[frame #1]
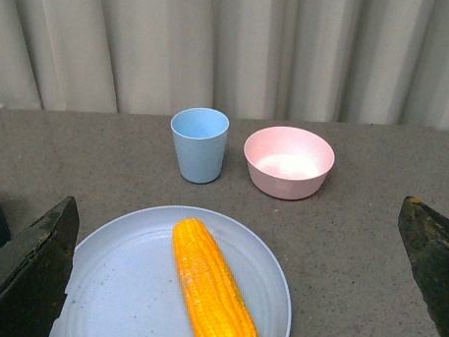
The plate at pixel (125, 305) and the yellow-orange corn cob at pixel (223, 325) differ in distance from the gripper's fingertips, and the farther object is the plate.
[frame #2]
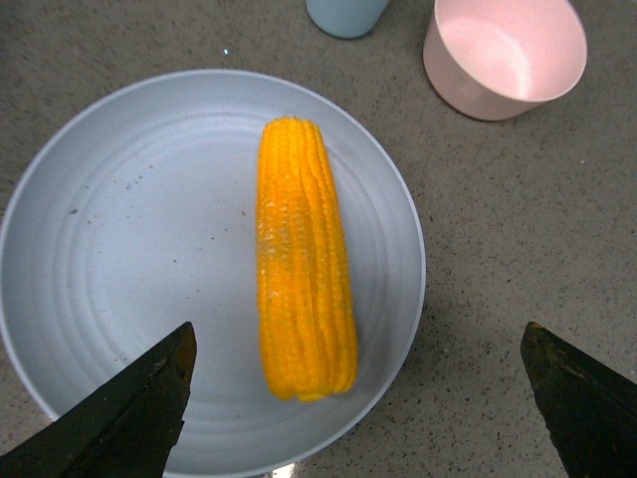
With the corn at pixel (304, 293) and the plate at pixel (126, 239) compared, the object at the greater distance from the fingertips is the plate.
